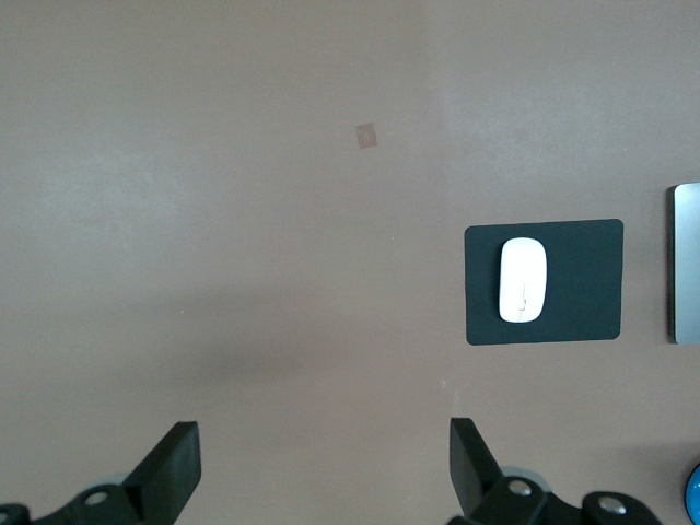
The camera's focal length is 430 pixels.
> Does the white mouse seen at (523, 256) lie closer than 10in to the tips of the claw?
no
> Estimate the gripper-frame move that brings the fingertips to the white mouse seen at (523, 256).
9.0in to the right, 1.7in up, 15.1in forward
